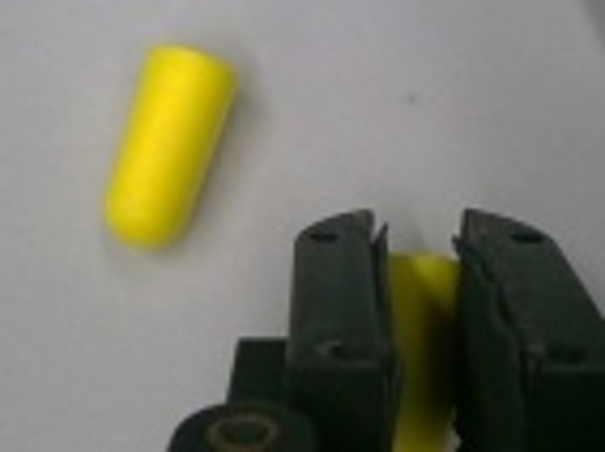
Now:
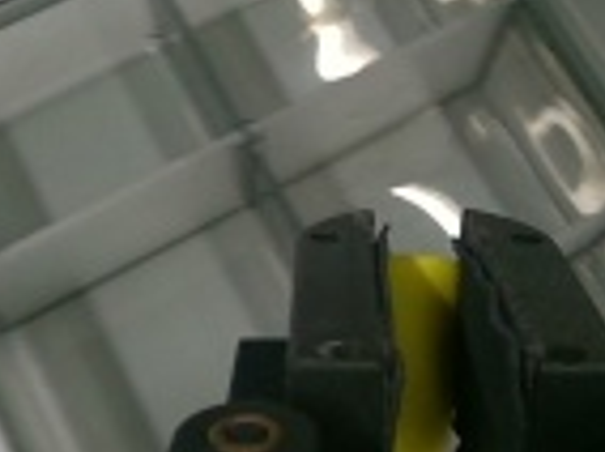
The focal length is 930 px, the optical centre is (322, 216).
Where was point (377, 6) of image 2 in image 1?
out of view
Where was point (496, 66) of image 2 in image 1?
out of view
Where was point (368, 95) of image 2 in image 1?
out of view
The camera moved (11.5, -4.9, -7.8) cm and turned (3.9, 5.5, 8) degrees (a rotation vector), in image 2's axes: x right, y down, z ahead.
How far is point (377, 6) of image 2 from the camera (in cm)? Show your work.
Same point in image 1: out of view, so can't triangulate
Estimated depth ~ 23.4 cm
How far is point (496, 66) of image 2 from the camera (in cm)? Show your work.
Same point in image 1: out of view, so can't triangulate
Estimated depth ~ 22.2 cm
